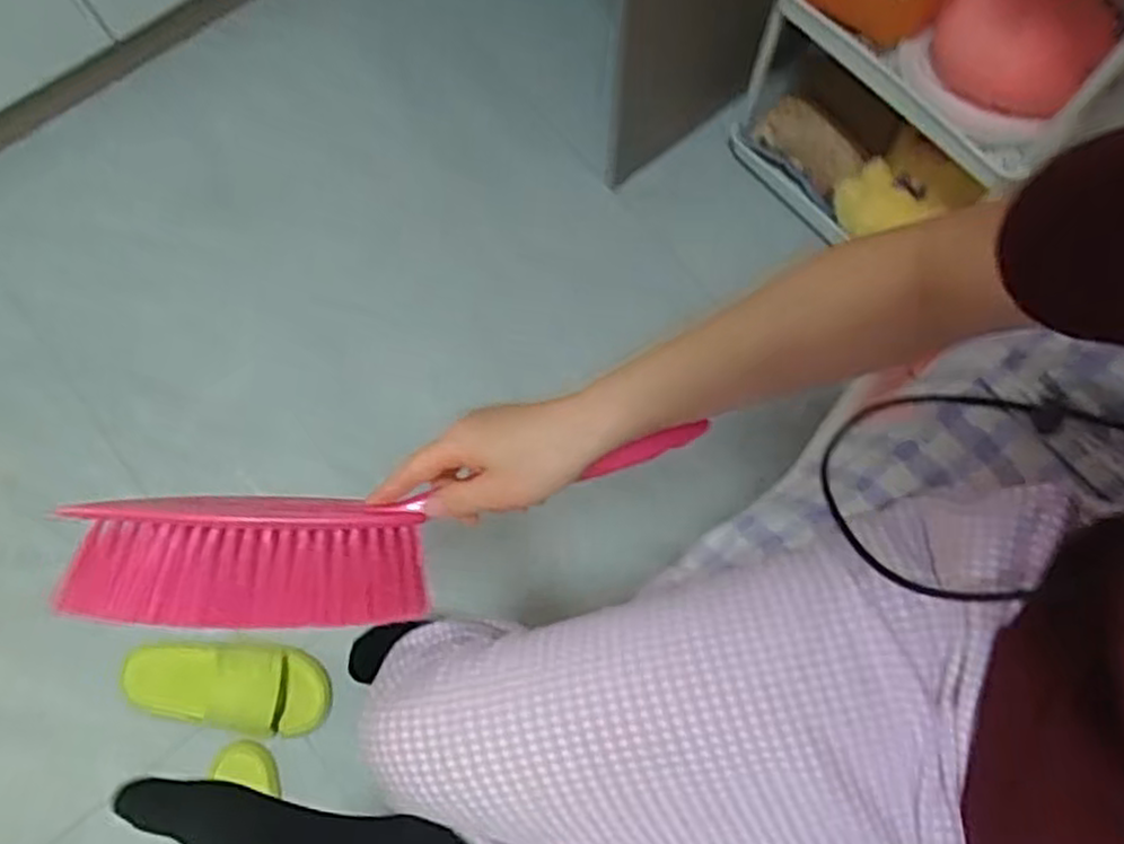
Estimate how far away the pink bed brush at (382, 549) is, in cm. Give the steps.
Edge pixels: (55, 514), (705, 430)
True span parallel to the image plane ≈ 40.1 cm
Apparent span = √((705 - 55)² + (514 - 430)²) = 655 px
Focal length ≈ 800 px
Distance = focal length · true span / apparent span = 800 · 40.1 / 655 = 49.0 cm
